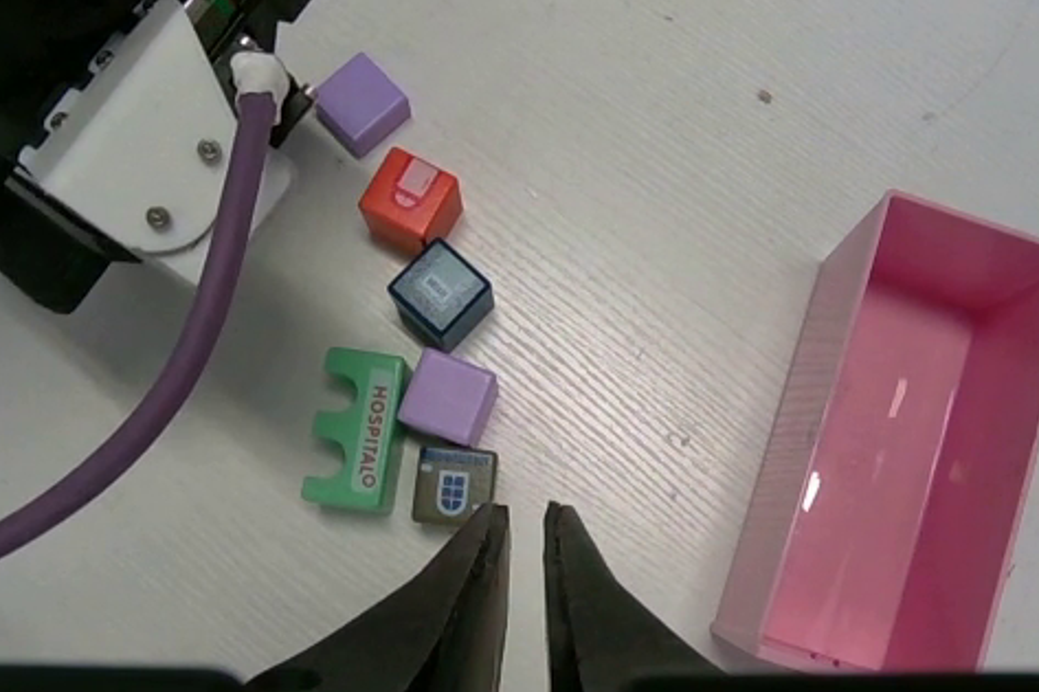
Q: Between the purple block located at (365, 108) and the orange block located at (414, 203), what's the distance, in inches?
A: 2.2 in
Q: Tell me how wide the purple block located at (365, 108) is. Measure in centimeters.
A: 3.2 cm
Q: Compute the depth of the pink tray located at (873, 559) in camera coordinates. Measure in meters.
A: 0.351 m
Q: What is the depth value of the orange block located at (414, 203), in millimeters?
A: 336 mm
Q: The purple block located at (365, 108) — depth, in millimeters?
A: 356 mm
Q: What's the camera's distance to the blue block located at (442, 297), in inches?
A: 13.0 in
